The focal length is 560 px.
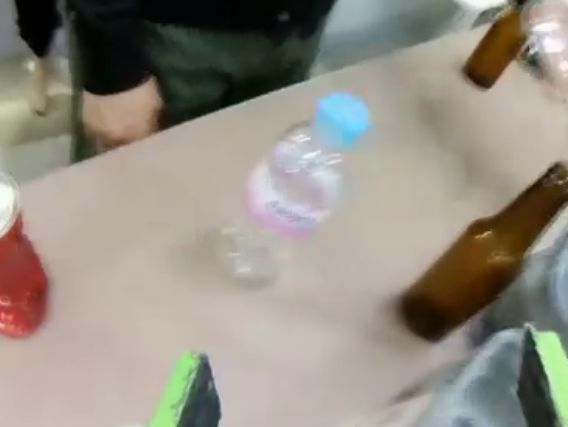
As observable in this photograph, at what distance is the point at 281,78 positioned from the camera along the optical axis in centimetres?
76.6

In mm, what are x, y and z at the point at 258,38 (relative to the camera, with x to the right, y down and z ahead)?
(-30, -209, 649)

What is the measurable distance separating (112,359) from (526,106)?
2.286 ft

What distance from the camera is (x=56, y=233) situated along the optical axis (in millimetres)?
398

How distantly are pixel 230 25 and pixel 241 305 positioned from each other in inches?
13.15

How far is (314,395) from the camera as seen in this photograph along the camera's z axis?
0.391 metres

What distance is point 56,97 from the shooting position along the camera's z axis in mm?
1628

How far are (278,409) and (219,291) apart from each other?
0.327 ft

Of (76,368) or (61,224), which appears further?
(61,224)

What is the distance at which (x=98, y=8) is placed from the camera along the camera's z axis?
46.0 centimetres

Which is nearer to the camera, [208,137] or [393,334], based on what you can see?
[393,334]

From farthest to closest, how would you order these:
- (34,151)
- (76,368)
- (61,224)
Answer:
1. (34,151)
2. (61,224)
3. (76,368)

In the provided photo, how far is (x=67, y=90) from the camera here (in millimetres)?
1647

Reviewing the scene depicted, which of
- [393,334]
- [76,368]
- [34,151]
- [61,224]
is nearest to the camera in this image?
[76,368]

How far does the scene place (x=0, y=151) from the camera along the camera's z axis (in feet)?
4.753

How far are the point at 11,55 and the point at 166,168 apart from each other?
5.037ft

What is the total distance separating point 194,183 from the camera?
47.5cm

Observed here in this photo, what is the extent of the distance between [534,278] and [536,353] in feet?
1.168

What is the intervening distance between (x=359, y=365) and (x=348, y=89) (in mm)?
341

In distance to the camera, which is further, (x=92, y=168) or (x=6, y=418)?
(x=92, y=168)

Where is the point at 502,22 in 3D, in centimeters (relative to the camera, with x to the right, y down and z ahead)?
(30.0, -26.0, 70.2)

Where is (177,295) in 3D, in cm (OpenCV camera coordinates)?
(-7.8, 6.0, 40.4)

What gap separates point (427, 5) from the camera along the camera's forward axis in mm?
2481
